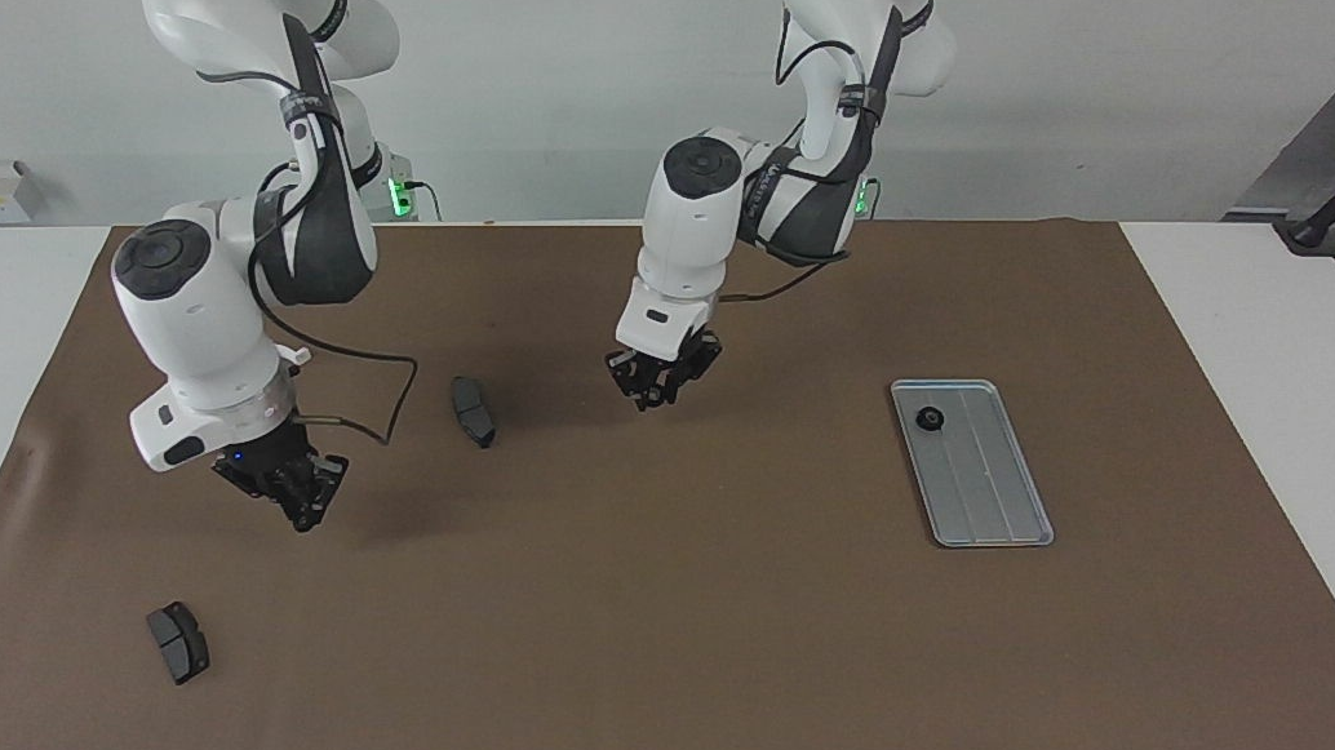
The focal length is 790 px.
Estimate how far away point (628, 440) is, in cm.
101.8
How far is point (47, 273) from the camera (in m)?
1.167
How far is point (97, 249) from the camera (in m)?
1.194
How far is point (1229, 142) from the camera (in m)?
1.963
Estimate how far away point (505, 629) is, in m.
0.873
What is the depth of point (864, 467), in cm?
100.0
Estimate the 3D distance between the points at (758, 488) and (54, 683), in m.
0.803
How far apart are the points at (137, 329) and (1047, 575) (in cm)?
96.3
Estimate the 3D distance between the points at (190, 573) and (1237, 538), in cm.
123.9
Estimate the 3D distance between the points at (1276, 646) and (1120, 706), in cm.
21.4
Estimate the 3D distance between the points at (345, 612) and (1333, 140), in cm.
291.1
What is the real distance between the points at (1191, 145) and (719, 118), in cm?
119.3
